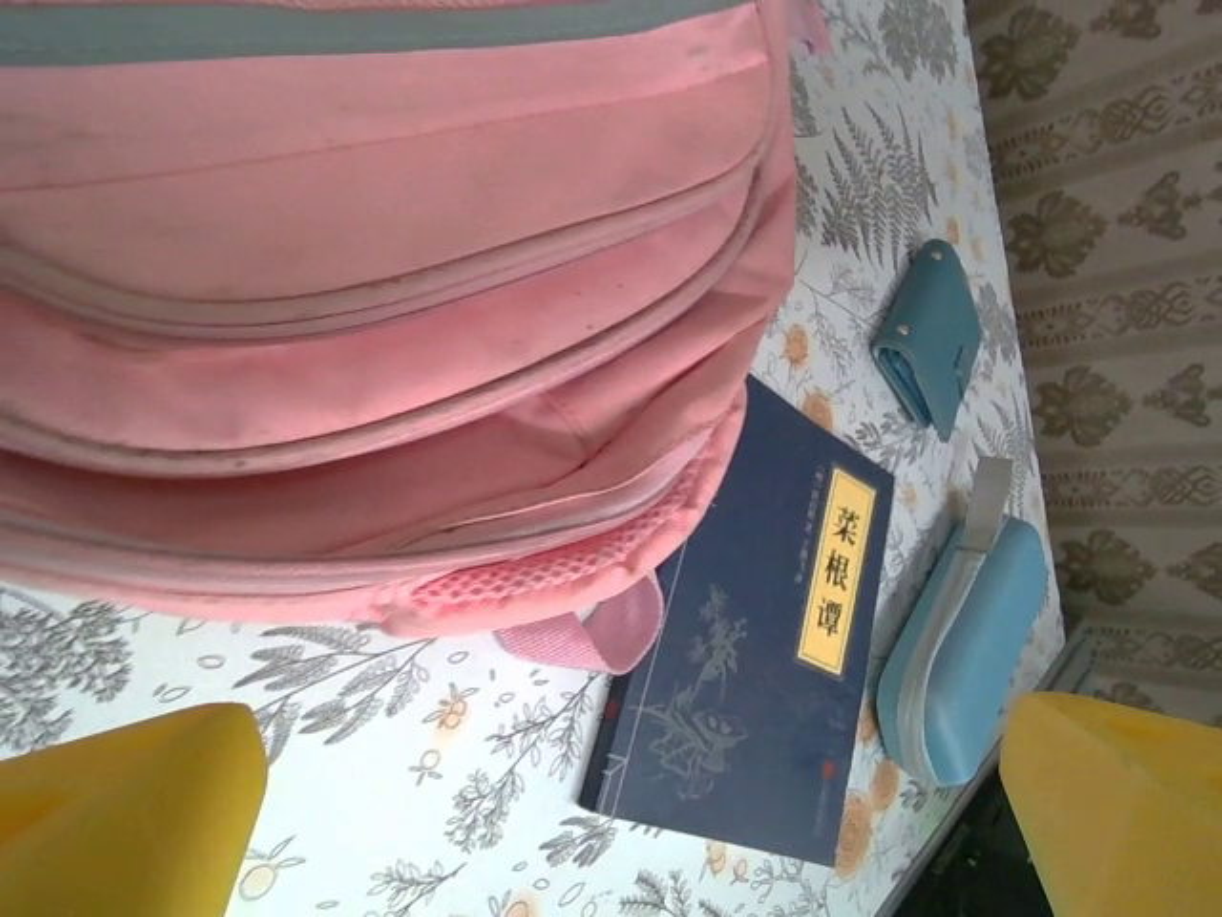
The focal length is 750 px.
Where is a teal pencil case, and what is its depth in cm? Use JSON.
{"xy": [944, 686], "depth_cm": 37.0}
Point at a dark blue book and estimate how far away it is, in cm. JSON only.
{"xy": [728, 736], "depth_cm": 29.6}
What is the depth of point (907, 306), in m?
0.426
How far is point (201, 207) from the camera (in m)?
0.134
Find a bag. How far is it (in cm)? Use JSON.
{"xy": [392, 295], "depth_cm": 15.6}
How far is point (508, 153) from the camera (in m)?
0.176
